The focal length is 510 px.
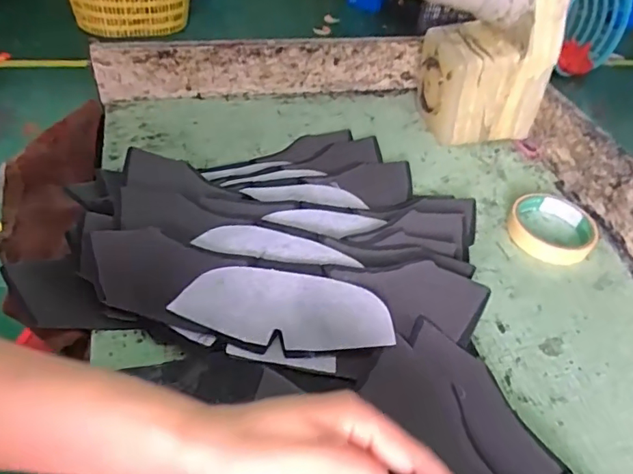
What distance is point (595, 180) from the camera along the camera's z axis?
57.8cm

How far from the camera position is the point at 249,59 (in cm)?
66.6

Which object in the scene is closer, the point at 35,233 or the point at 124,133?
the point at 35,233

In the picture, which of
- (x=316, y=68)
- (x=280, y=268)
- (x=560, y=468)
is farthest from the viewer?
(x=316, y=68)

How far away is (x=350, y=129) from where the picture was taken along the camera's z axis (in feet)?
2.129

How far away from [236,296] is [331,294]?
0.073 meters

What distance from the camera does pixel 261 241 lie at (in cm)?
43.2

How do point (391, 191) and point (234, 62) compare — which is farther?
point (234, 62)

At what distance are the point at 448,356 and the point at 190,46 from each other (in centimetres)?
48.2

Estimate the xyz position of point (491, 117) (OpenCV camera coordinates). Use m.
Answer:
(0.219, -0.150, 0.635)

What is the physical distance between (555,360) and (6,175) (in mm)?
571

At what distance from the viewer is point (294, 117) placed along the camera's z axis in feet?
2.197

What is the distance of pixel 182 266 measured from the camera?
40.8 centimetres

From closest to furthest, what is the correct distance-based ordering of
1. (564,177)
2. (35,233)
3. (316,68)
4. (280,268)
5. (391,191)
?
1. (280,268)
2. (35,233)
3. (391,191)
4. (564,177)
5. (316,68)

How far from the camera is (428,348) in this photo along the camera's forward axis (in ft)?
1.255

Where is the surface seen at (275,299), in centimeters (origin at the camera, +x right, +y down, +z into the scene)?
(-3.1, 4.8, 39.1)

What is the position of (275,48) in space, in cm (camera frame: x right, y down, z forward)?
(-5.4, -24.7, 66.7)

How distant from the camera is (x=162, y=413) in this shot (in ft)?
0.778

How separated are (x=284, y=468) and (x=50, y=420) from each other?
112mm

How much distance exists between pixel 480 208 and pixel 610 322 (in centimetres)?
17.2

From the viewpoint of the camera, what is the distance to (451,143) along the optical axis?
25.79 inches

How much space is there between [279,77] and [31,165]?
32.6cm

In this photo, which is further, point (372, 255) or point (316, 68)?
point (316, 68)
